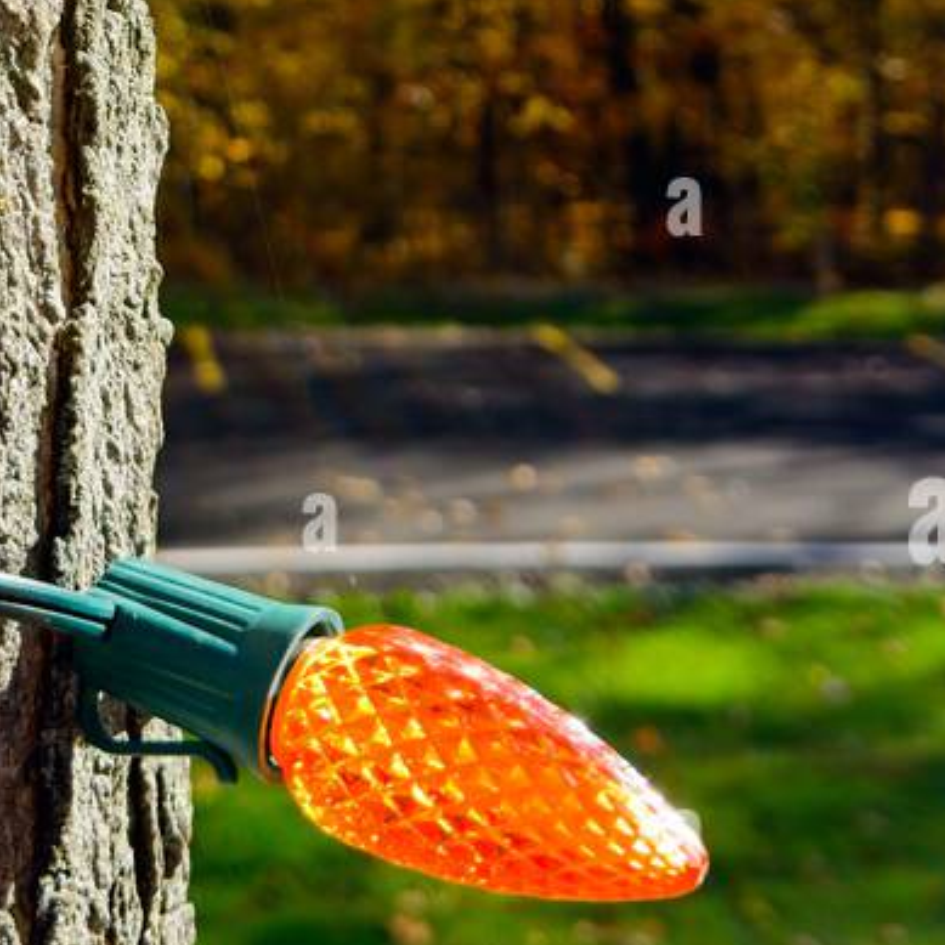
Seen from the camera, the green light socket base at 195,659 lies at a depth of 43.9 cm.
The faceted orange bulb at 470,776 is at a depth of 42.7 cm.
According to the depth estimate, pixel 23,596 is 44.0 cm from the camera.
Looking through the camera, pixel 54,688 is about 45.5 cm away.
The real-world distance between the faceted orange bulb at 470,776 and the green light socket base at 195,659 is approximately 3.7 cm.
